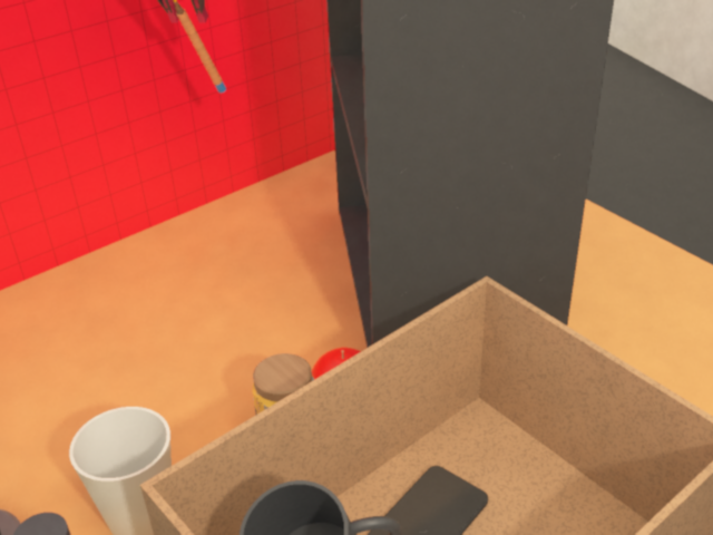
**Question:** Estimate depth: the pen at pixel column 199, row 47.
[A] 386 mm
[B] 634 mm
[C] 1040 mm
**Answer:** [C]

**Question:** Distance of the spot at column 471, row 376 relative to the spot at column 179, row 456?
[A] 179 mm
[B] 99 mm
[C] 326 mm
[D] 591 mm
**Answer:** [C]

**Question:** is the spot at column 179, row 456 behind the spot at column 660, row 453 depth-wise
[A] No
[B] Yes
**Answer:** [B]

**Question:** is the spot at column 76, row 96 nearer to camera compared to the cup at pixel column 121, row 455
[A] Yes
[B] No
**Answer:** [B]

